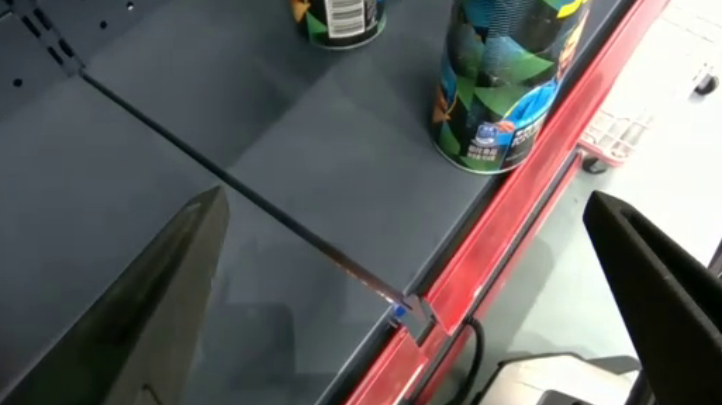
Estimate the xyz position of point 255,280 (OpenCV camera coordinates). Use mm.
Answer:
(-58, 44, 257)

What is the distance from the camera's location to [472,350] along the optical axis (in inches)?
41.95

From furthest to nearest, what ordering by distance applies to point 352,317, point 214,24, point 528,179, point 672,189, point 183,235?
1. point 672,189
2. point 214,24
3. point 528,179
4. point 352,317
5. point 183,235

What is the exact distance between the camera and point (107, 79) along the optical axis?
335mm

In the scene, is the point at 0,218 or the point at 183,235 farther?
the point at 0,218

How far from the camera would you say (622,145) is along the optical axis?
4.379 feet

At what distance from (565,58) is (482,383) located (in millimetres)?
968

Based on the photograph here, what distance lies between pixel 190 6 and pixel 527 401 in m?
0.850

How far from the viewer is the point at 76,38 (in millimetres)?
331

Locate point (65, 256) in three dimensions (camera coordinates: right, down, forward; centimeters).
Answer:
(-16.9, 3.2, 26.9)

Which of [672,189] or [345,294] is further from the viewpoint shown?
[672,189]

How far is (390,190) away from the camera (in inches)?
11.11

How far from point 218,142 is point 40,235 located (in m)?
0.116

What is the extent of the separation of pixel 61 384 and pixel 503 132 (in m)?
0.231

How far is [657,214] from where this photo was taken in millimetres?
1285

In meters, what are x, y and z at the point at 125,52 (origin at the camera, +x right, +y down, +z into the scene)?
(-0.170, -0.108, 0.347)

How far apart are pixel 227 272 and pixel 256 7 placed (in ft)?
0.713

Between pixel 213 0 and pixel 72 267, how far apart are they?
8.94 inches

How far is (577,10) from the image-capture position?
197mm

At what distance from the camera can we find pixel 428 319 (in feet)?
0.851

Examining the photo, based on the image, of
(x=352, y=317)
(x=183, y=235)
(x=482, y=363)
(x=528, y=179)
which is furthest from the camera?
(x=482, y=363)

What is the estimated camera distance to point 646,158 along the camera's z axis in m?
1.379
